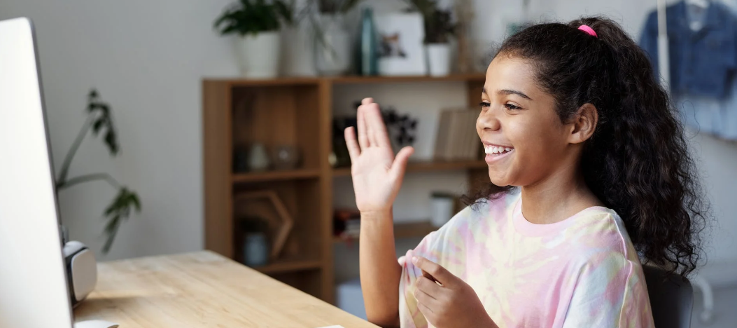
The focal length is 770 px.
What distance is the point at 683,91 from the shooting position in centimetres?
329

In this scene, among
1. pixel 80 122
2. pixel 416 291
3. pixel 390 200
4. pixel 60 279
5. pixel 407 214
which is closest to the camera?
pixel 60 279

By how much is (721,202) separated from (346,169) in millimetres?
1633

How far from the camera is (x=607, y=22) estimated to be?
1.27m

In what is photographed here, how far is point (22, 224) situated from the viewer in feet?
2.31

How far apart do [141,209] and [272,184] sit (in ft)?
1.86

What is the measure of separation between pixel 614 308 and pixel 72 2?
2547 mm

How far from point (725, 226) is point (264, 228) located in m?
1.99

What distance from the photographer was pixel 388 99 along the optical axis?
3635 millimetres

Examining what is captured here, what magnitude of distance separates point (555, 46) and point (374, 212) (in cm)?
42

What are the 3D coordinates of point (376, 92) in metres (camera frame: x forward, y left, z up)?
(3.61, -0.04, 0.33)

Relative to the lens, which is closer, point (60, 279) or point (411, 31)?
point (60, 279)

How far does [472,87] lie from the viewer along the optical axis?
12.2ft

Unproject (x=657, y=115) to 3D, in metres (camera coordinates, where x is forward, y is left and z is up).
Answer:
(1.22, -0.45, 0.08)

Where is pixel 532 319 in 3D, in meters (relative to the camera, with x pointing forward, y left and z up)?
(1.21, -0.26, -0.24)

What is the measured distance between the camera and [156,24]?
3150 mm

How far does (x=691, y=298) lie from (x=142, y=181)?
98.2 inches

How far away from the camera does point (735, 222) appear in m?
3.31

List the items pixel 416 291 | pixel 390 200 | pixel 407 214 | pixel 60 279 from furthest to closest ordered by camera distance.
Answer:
1. pixel 407 214
2. pixel 390 200
3. pixel 416 291
4. pixel 60 279

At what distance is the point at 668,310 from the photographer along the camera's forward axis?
1.17m

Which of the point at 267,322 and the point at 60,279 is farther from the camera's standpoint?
the point at 267,322

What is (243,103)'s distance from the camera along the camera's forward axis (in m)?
3.30

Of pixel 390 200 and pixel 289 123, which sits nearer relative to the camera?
pixel 390 200
